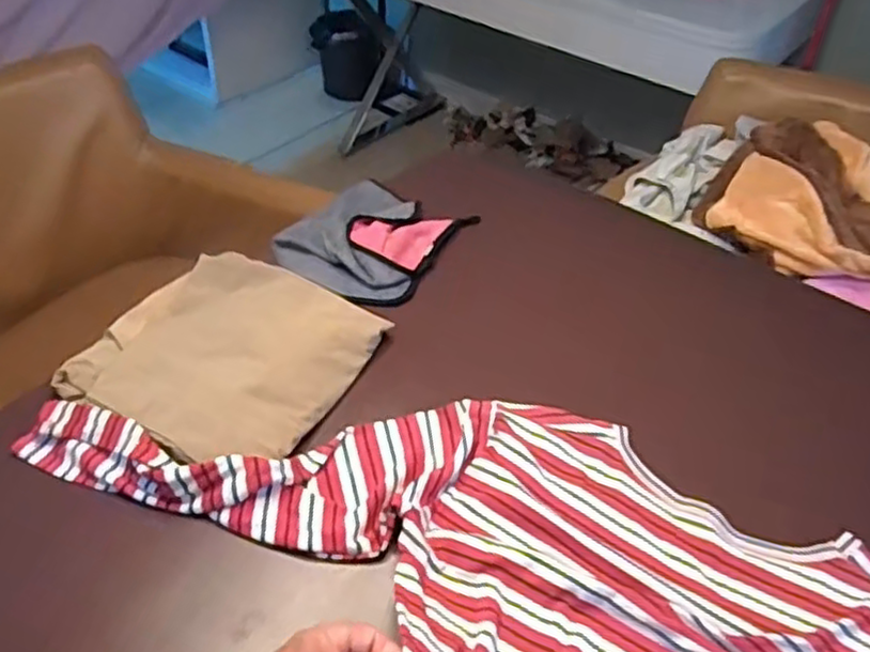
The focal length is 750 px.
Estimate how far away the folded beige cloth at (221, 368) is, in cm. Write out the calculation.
Endpoints: (52, 385), (392, 325)
True span ≈ 34.6 cm
Apparent span = sqrt((392 - 52)^2 + (385 - 325)^2) = 345 px
Depth = focal length * true span / apparent span = 750 * 34.6 / 345 = 75.2 cm
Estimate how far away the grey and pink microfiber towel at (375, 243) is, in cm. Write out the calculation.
Endpoints: (272, 252), (479, 217)
True span ≈ 26.1 cm
Apparent span = sqrt((479 - 272)^2 + (252 - 217)^2) = 210 px
Depth = focal length * true span / apparent span = 750 * 26.1 / 210 = 93.2 cm
